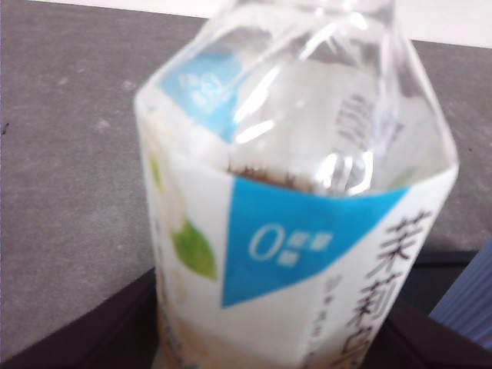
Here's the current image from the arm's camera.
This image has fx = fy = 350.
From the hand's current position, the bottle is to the right.
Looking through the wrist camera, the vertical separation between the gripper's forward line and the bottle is 1.7 cm up.
